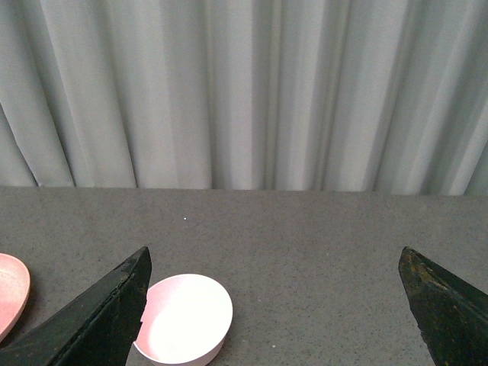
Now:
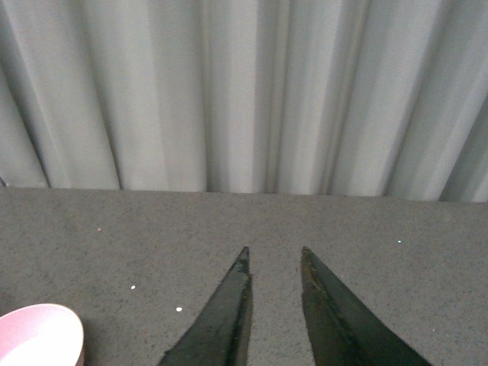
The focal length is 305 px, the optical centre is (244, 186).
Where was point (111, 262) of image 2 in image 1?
[131, 244]
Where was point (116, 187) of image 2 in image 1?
[133, 186]
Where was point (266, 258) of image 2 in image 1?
[262, 240]
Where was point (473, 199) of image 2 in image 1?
[450, 193]
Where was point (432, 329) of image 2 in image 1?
[401, 293]
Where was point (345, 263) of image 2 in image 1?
[330, 244]
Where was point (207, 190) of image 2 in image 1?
[212, 187]
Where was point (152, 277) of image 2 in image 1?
[166, 255]
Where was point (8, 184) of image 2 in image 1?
[40, 184]
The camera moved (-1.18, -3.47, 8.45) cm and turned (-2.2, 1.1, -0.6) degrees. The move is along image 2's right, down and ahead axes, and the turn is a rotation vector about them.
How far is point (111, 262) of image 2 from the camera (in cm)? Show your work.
Same point in image 1: (131, 244)
Lens distortion: small
Without the rotation = (131, 244) rotated by (2.2, -1.1, 0.6) degrees = (125, 231)
Shift in y = 231 − 262 = -31 px
Pixels from centre = 231 − 186 = 45 px
Depth = (focal length × move down − pixels from centre × move ahead) / shift = (305 × (-3.47) − 45 × 8.45) / (-31) = (-1058.35 − 380.25) / (-31) = -1438.6 / (-31) = 46.4 cm
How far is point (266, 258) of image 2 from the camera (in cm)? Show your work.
Same point in image 1: (262, 240)
Lens distortion: small
Without the rotation = (262, 240) rotated by (2.2, -1.1, 0.6) degrees = (256, 228)
Shift in y = 228 − 258 = -30 px
Pixels from centre = 228 − 186 = 42 px
Depth = (focal length × move down − pixels from centre × move ahead) / shift = (305 × (-3.47) − 42 × 8.45) / (-30) = (-1058.35 − 354.9) / (-30) = -1413.25 / (-30) = 47.1 cm
